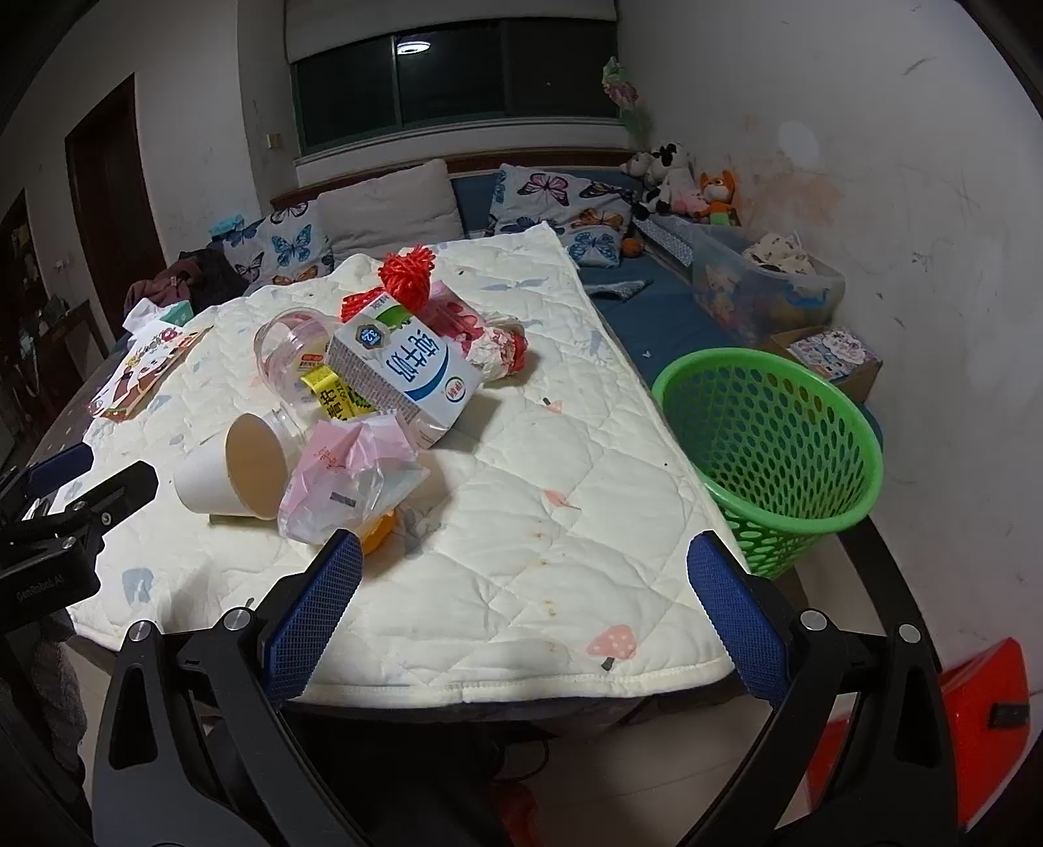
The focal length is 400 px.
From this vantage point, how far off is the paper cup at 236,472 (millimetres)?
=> ~214 mm
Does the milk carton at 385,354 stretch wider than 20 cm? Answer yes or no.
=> no
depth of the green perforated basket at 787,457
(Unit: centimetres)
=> ~46.2 cm
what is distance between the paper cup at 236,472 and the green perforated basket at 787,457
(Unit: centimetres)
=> ~60.1 cm
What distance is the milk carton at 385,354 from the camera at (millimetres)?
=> ~267 mm
